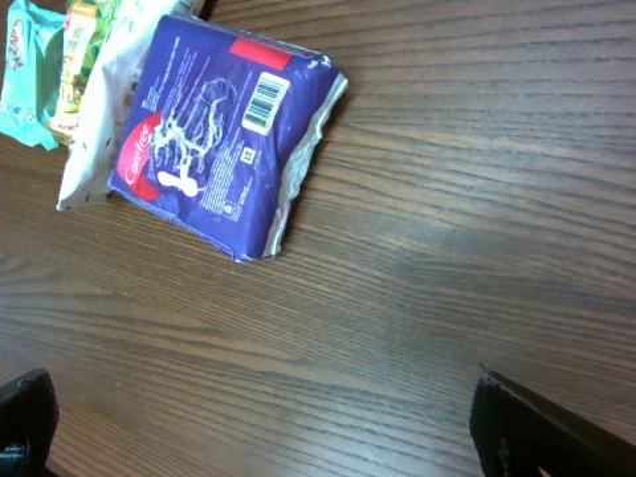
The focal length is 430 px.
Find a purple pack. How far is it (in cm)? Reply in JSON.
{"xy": [240, 92], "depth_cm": 24.9}
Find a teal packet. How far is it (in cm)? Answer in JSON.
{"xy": [36, 24], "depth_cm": 35.7}
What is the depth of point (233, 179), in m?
0.253
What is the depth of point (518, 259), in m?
0.240
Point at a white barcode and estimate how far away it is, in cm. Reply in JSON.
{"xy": [272, 86], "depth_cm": 24.1}
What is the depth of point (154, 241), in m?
0.356
